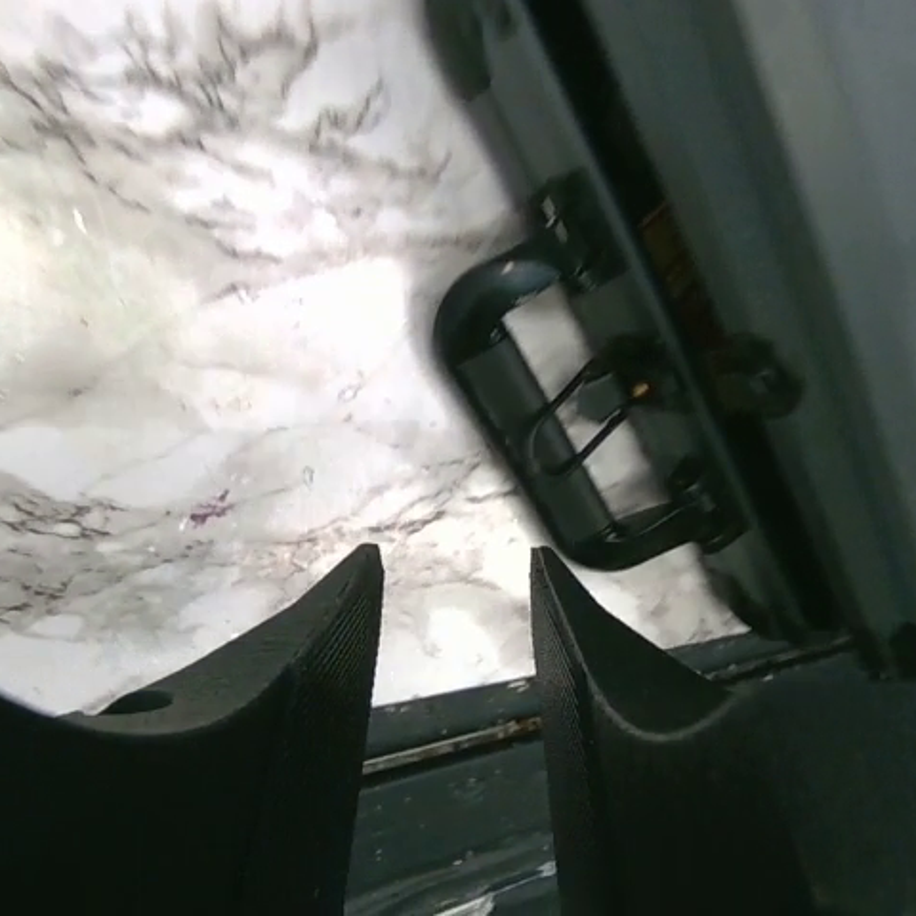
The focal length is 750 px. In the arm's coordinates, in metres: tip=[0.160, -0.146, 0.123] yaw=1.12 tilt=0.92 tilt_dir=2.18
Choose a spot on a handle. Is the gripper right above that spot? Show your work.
Handle: pixel (489, 371)
Spot straight below the gripper: (279, 493)
Error right in the picture ≈ 0.067 m
Error up in the picture ≈ 0.040 m
Picture right, in the arm's axes = (cos(yaw), sin(yaw)) = (cos(1.12), sin(1.12)) = (0.436, 0.900)
Picture up, in the arm's axes = (-sin(yaw), cos(yaw)) = (-0.900, 0.436)
Move = error right × picture right + error up × picture up = 0.067 × (0.436, 0.900) + 0.040 × (-0.900, 0.436) = (-0.007, 0.078) m
Target = tip + move = (0.160, -0.146) + (-0.007, 0.078) = (0.153, -0.068) m
Distance to move = √((-0.007)² + 0.078²) = 0.078 m
Lined up (within 0.02 m)? 0.078 ≥ 0.02, so no
